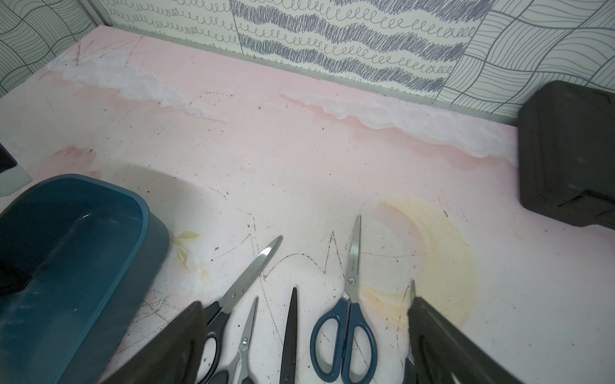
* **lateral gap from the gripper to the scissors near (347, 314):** Right 1.8 inches.
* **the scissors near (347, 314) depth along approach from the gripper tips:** 3.6 inches.
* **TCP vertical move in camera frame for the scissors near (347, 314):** Down.
